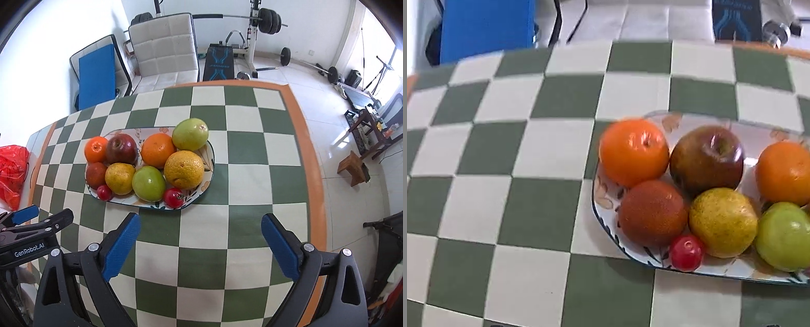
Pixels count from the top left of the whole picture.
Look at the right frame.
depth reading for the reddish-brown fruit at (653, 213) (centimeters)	23.4
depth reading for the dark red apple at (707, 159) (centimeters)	24.5
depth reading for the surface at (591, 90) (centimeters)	38.0
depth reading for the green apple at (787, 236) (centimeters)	21.6
